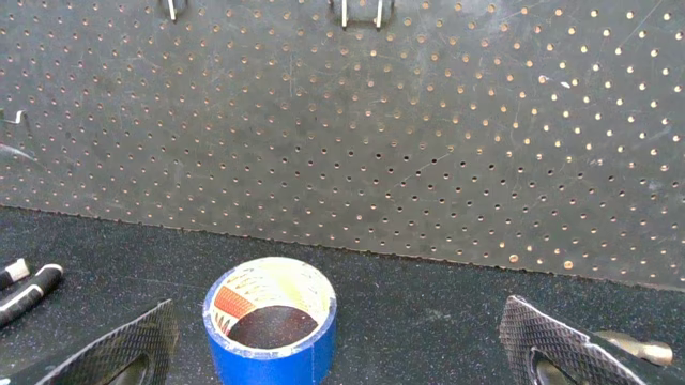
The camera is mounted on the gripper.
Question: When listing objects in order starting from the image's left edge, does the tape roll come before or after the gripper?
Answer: before

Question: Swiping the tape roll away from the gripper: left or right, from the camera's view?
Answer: left

